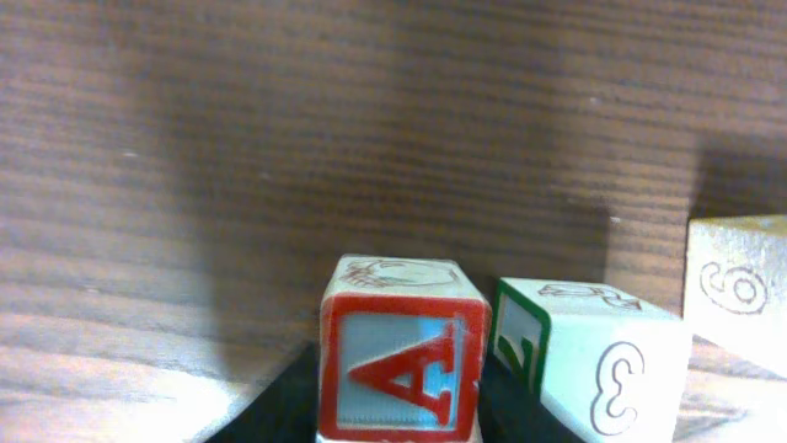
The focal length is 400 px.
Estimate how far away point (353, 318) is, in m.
0.072
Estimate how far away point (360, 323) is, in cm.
7.2
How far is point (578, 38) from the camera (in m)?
0.100
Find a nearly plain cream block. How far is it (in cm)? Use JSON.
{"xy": [735, 251], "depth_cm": 9.5}
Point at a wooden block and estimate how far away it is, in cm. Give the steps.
Pixel: (406, 308)
Edges: (321, 348), (484, 352)
Span in pixels = sqrt((484 - 321)**2 + (352 - 348)**2) = 163 px
Physical span ~ 3.0 cm
Distance = focal length * physical span / span in pixels = 400 * 3.0 / 163 = 7.4 cm
